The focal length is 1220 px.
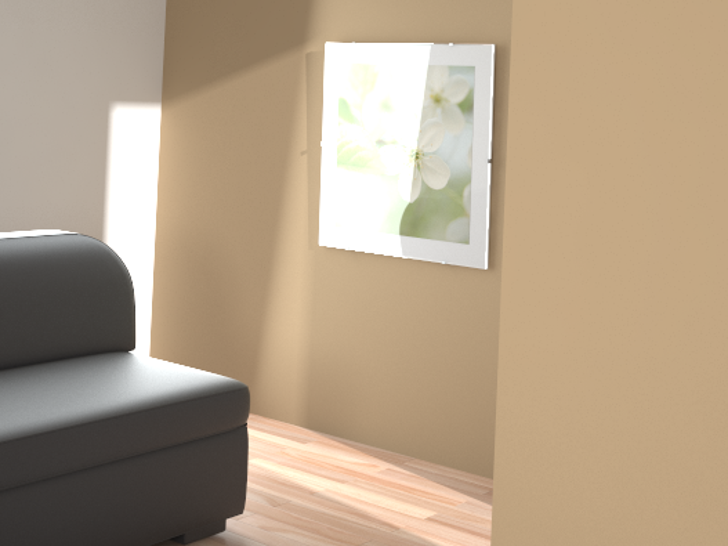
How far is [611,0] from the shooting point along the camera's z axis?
89 centimetres

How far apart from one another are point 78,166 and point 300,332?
3.92 ft

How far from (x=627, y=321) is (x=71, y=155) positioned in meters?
4.55

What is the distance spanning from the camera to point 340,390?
4.97m

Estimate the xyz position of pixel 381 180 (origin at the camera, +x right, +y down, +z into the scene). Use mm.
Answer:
(70, -356, 4709)

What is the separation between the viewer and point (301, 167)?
5.01m

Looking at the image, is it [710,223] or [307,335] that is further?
[307,335]

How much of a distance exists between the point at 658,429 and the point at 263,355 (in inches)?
173

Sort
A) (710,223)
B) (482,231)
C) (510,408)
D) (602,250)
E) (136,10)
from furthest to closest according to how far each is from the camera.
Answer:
(136,10), (482,231), (510,408), (602,250), (710,223)

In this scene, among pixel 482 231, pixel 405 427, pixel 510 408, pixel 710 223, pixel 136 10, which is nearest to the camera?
pixel 710 223

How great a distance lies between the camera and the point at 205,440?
3762 millimetres

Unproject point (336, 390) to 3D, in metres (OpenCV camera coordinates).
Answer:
(-0.11, 0.46, 4.99)

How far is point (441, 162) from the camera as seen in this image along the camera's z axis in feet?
14.8

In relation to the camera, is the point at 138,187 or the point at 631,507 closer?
the point at 631,507

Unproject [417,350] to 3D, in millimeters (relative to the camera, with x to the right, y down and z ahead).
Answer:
(205, 285, 4706)

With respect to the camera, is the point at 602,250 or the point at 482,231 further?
the point at 482,231

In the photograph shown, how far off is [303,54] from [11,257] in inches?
61.7

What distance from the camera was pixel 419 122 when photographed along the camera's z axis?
4565mm

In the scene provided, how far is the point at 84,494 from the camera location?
11.3 feet

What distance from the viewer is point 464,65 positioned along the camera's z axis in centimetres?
440

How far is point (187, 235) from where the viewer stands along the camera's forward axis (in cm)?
548

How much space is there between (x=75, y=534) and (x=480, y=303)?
1.71 meters

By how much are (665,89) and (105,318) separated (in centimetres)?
345
